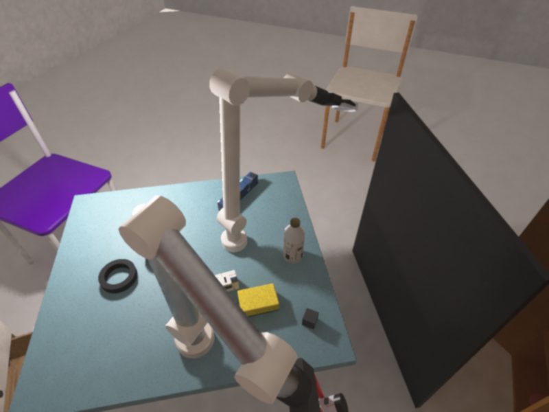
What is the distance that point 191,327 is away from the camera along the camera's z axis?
2.824ft

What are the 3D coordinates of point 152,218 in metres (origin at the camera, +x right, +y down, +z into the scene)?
(-0.206, 0.020, 0.601)

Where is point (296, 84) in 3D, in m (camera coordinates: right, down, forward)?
(0.061, -0.345, 1.008)

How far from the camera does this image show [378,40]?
7.723 feet

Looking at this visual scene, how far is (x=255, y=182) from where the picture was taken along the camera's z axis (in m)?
1.397

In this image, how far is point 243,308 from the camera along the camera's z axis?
3.290ft

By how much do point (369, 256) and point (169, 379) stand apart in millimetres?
1128

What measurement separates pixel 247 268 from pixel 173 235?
0.553 metres

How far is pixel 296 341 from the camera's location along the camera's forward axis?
977 millimetres

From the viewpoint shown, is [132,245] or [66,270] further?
[66,270]

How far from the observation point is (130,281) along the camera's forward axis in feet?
3.546

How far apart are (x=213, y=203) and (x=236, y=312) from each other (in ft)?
2.548

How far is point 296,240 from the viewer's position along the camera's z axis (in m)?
1.069

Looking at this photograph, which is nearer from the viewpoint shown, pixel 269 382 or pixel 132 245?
pixel 269 382

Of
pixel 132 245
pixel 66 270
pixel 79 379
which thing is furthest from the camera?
pixel 66 270

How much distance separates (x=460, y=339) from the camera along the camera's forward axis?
3.544 feet

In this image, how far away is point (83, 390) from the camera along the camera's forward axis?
0.891 meters

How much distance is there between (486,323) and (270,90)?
2.777 ft

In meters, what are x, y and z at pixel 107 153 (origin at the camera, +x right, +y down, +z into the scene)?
(-1.222, -0.384, 2.602)

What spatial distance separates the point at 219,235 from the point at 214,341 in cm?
37.6

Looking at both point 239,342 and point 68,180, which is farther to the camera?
point 68,180

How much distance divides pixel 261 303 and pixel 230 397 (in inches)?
27.80

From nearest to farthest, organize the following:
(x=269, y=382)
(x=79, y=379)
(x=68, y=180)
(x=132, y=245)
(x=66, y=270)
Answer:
(x=269, y=382) < (x=132, y=245) < (x=79, y=379) < (x=66, y=270) < (x=68, y=180)
